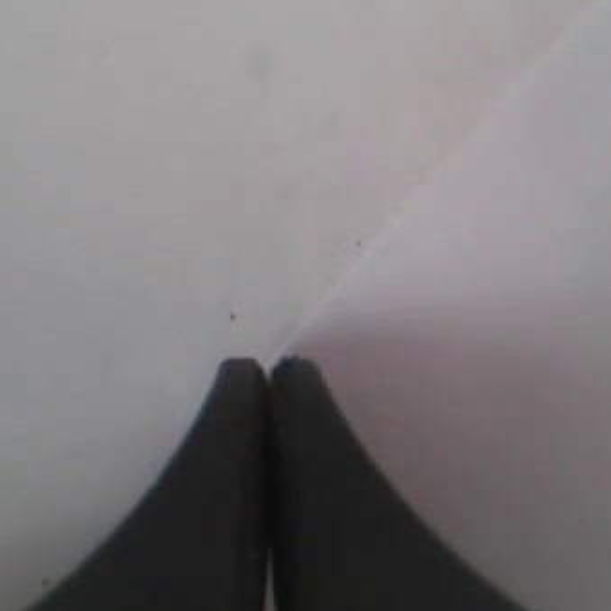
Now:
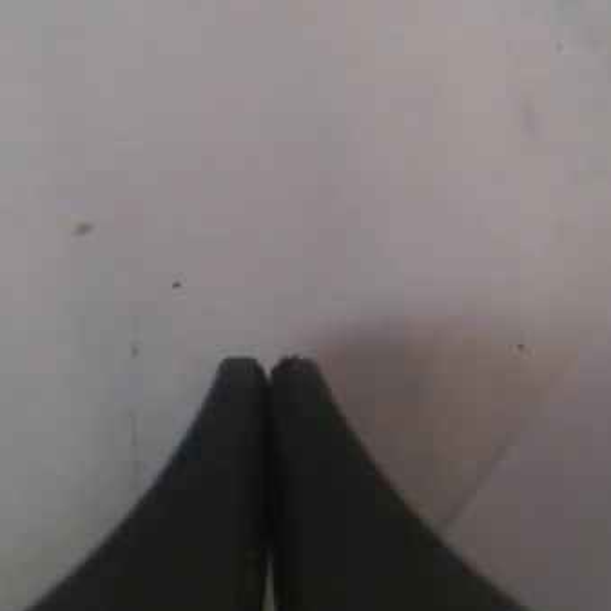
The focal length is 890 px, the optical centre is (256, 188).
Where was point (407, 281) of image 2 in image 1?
[105, 247]
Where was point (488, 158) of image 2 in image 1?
[214, 110]
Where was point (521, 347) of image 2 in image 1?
[234, 318]
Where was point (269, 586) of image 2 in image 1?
on the gripper
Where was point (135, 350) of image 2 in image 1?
out of view
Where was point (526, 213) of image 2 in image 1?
[254, 171]
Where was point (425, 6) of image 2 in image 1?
out of view
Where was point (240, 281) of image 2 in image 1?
out of view
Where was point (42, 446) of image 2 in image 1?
out of view
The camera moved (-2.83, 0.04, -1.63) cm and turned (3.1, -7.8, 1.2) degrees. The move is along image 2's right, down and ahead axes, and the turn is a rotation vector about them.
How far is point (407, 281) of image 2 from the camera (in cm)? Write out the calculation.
In image 1: (105, 247)
Lens distortion: small
With the camera's turn undone = (105, 247) rotated by (-3.1, 7.8, -1.2) degrees = (229, 296)
Shift in x = 229 - 407 = -178 px
Pixels from centre = 229 - 256 = -27 px
Depth = (focal length · move right - pixels from centre · move ahead) / shift = (890 · (-2.83) - (-27) · (-1.63)) / (-178) = (-2518.7 - 44.01) / (-178) = -2562.71 / (-178) = 14.4 cm
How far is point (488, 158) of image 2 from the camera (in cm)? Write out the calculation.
In image 1: (214, 110)
Lens distortion: small
With the camera's turn undone = (214, 110) rotated by (-3.1, 7.8, -1.2) degrees = (334, 158)
Shift in x = 334 - 488 = -154 px
Pixels from centre = 334 - 256 = 78 px
Depth = (focal length · move right - pixels from centre · move ahead) / shift = (890 · (-2.83) - 78 · (-1.63)) / (-154) = (-2518.7 - (-127.14)) / (-154) = -2391.56 / (-154) = 15.5 cm
